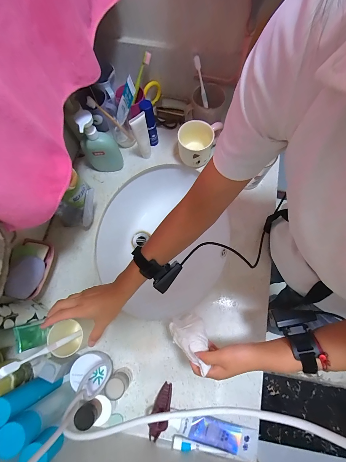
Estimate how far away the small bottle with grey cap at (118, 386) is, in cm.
43.6
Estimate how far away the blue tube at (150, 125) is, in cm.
57.7
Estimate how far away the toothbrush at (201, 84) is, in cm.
55.9
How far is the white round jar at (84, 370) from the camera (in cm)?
44.8
